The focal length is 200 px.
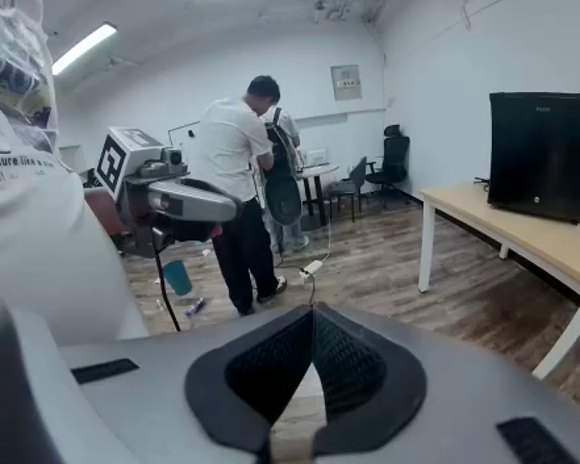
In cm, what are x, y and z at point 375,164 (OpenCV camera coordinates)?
(141.3, -110.0, 298.9)

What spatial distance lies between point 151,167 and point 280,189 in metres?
1.444

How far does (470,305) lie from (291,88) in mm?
3289

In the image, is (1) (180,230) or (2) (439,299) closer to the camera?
(1) (180,230)

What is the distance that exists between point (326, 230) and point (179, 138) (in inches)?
103.17

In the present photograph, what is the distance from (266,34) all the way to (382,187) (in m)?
3.088

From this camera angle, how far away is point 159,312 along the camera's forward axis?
1.613m

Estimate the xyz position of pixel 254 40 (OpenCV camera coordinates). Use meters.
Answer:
(-0.628, -2.825, 2.194)

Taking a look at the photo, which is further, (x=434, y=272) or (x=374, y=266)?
(x=374, y=266)

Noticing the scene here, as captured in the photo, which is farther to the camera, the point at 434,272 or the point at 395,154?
the point at 395,154

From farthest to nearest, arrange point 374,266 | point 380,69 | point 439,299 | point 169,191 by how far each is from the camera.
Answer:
point 380,69, point 374,266, point 439,299, point 169,191

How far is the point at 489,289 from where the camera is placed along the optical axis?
1.009m

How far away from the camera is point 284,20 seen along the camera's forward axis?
6.703ft

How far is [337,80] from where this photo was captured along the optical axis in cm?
245.2

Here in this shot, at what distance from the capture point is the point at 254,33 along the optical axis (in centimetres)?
214.5

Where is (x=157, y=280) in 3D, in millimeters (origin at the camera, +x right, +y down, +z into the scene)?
(-1500, 574, 2088)

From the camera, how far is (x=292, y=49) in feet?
7.401

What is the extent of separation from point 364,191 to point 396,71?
196.4cm

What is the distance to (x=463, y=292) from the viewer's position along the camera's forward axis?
3.596ft

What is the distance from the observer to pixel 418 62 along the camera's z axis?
1.560 m

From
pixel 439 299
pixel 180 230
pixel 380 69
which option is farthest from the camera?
pixel 380 69

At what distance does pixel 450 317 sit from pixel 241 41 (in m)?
4.022

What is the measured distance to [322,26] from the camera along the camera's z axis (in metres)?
2.071
